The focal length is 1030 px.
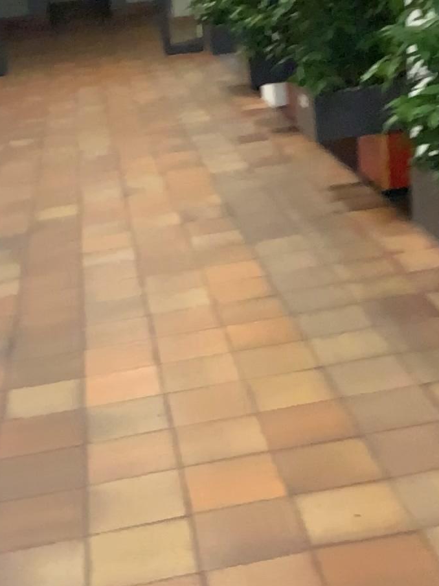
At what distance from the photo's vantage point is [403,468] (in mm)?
2557

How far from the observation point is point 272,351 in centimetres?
336

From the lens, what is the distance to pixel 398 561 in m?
2.20

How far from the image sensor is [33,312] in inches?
159

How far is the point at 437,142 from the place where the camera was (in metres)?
3.07

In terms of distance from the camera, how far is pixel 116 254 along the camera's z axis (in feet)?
15.1

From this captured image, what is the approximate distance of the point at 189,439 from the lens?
2.85 meters

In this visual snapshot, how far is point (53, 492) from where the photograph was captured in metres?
2.68

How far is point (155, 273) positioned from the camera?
14.0ft

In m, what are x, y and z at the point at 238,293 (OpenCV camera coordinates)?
(0.07, 0.00, 3.94)
